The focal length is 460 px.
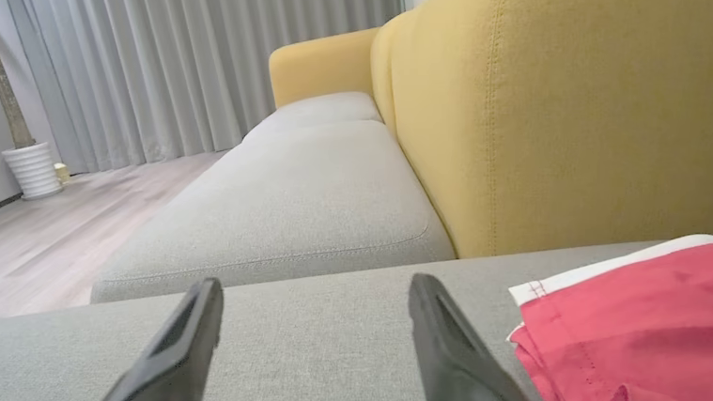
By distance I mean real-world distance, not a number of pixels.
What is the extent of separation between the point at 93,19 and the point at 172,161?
1.220 m

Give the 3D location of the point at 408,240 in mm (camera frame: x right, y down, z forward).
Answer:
(71, 57, 652)

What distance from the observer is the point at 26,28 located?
3.562 m

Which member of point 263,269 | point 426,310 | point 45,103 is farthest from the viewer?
point 45,103

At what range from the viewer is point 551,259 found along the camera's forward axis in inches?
17.72

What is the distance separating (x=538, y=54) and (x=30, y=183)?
11.972ft

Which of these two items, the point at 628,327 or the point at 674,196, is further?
the point at 674,196

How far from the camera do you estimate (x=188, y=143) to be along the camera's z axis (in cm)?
389.7

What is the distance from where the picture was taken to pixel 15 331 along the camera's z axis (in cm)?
43.8

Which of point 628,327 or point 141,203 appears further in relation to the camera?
point 141,203

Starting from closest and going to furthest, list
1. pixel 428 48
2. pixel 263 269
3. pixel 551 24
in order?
pixel 551 24 < pixel 263 269 < pixel 428 48

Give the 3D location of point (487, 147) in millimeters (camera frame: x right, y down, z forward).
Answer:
(150, -59, 567)

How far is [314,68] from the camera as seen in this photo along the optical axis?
2.863m

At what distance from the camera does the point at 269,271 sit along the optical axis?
62.9 cm

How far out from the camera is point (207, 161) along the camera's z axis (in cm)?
351.9

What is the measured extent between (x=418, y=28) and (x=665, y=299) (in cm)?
83.6

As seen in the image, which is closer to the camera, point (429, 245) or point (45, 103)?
point (429, 245)

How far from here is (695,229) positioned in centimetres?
57.7

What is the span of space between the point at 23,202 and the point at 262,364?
3630 millimetres

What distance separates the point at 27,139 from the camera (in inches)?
126.36

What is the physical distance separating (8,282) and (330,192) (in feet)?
5.121

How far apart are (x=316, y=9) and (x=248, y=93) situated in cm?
81.6

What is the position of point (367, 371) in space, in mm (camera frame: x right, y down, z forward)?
(8, 112, 296)
